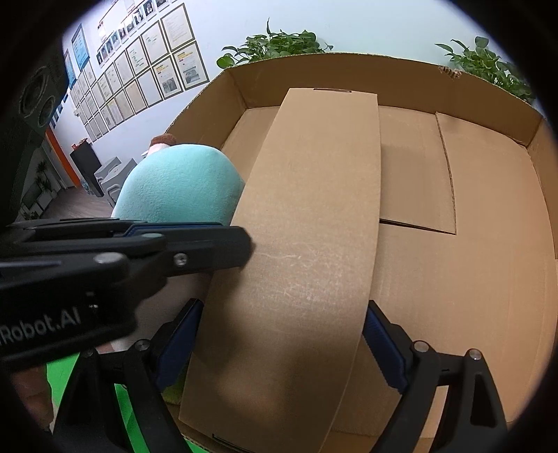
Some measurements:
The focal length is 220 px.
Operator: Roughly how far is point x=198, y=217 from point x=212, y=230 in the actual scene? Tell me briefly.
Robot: Straight-line distance, point x=198, y=217 to point x=212, y=230: 0.037 metres.
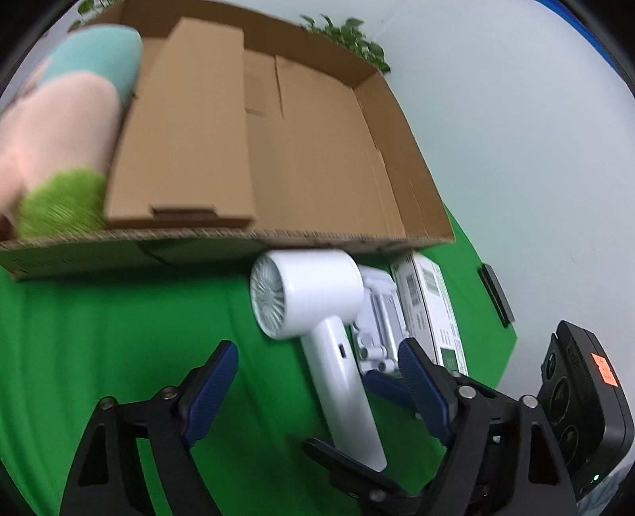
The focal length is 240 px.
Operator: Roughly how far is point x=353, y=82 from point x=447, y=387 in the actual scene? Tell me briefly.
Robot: Straight-line distance, point x=353, y=82 to point x=447, y=387: 0.512 metres.
